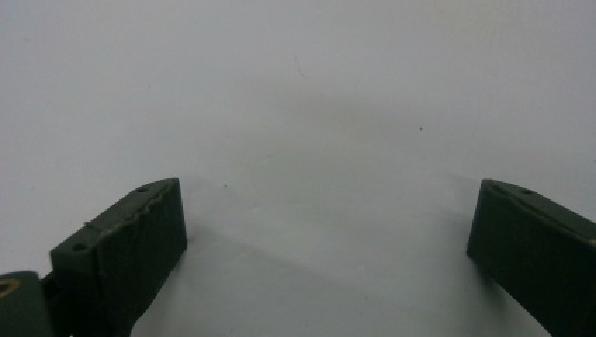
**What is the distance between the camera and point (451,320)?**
0.113 m

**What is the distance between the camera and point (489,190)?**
0.087 m

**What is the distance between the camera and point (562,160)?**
0.122 m

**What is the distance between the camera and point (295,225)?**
0.122 m

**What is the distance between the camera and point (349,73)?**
0.133 m

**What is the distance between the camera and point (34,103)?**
0.131 m

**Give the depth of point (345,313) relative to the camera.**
0.114 m

